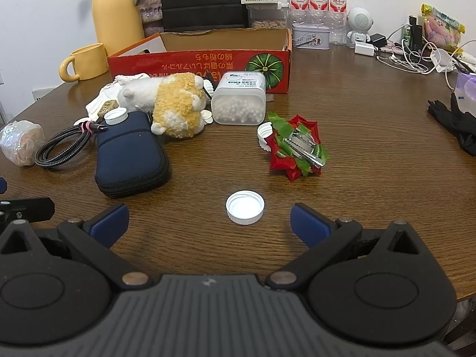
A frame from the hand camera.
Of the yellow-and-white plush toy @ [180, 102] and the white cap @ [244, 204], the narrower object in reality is the white cap.
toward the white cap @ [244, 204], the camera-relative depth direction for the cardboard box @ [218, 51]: closer
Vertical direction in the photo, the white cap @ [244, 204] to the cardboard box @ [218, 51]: up.
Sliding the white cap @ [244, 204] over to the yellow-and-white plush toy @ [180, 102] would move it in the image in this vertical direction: up.
